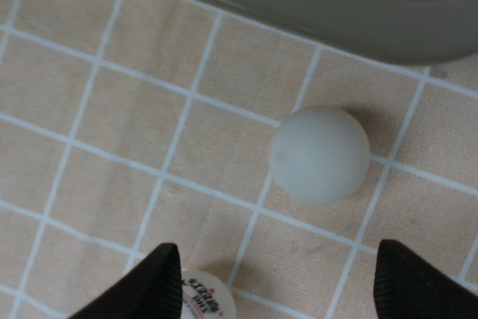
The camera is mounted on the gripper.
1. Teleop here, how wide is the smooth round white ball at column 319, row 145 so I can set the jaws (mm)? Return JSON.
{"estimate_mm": 42}
